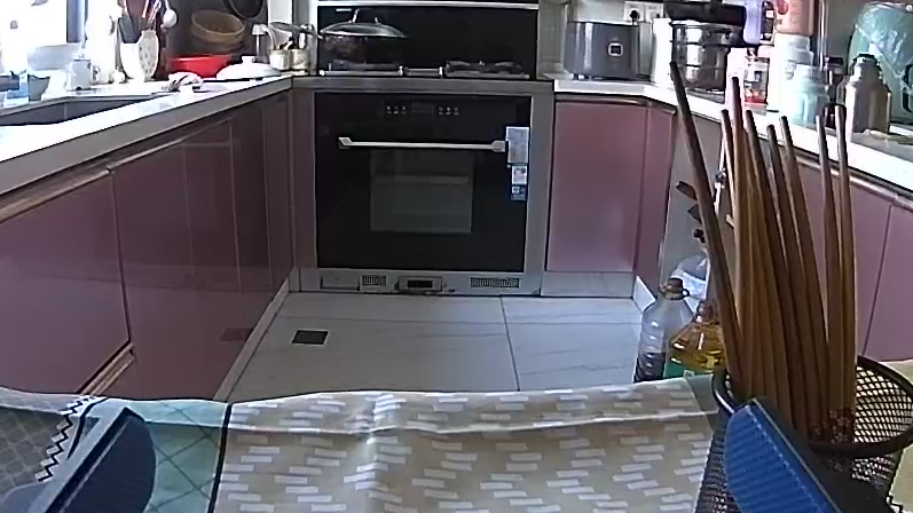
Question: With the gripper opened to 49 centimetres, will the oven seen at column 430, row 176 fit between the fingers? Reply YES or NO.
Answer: NO

